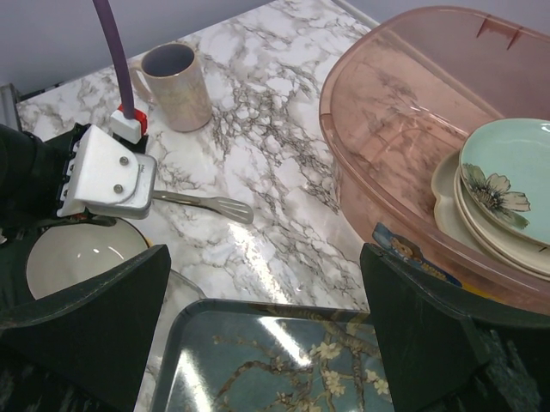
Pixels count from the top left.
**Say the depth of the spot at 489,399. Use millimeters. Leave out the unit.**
64

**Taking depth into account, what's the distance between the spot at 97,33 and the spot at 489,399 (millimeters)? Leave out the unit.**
846

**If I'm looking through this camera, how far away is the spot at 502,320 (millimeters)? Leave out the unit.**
63

